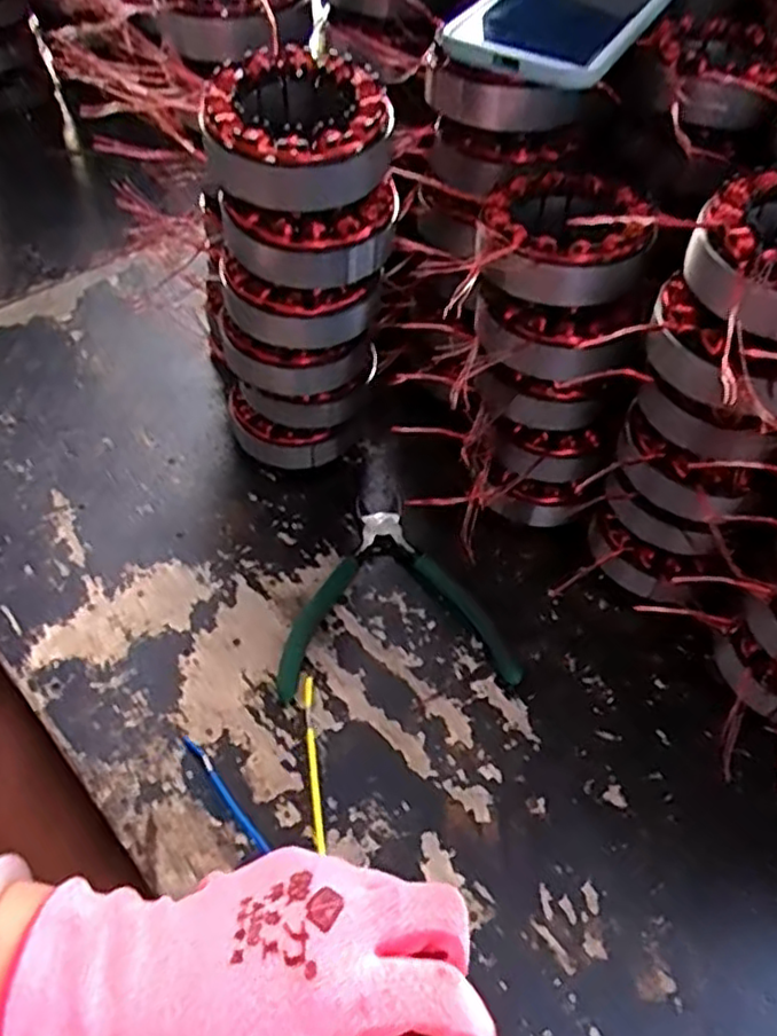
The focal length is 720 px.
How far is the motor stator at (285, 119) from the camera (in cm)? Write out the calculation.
Edges: (199, 123), (395, 123)
True span ≈ 9.5 cm
Span in the image = 395 - 199 = 196 px
Distance from the camera = focal length · true span / span in the image = 720 · 9.5 / 196 = 34.9 cm
